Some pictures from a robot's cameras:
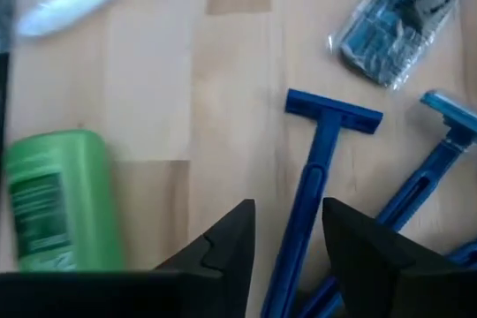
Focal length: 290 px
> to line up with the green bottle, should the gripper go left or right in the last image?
left
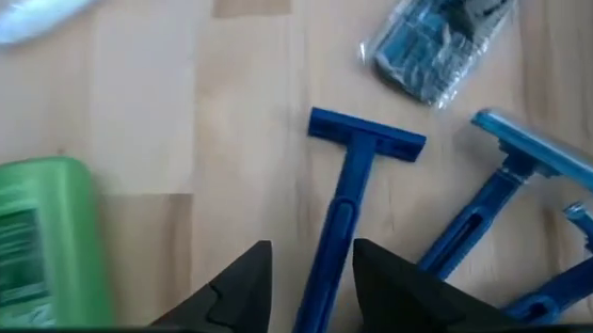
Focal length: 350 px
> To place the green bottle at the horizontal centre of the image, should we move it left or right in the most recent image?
right
